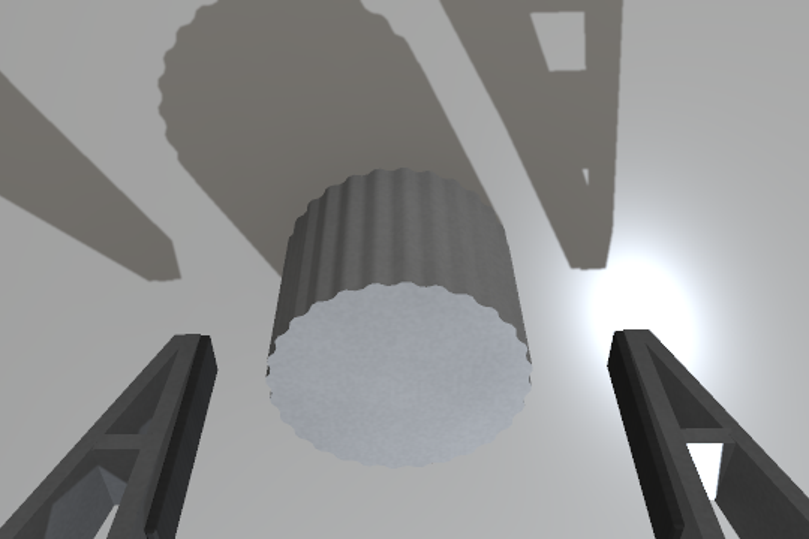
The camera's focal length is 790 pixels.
[request] How should I move, left or right, to get my gripper in line with point (229, 428)? Return JSON.
[reply] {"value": "left"}
[request] How far in the gripper's pointing direction does point (740, 390) lie beyond the fingertips? In inches, please. Return JSON.
[reply] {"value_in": 0.5}
[request] How far left or right of the fingertips is point (740, 390)? In inches, please. Return JSON. Positive means right.
[reply] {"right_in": 2.5}
[request] fingertips to point (229, 428), forward component along the approach axis only? In inches, please. Return JSON.
[reply] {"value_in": 0.4}
[request] What's the camera depth reading for the cap seen at (399, 322)? In inches, please. Return JSON.
[reply] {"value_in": 4.1}
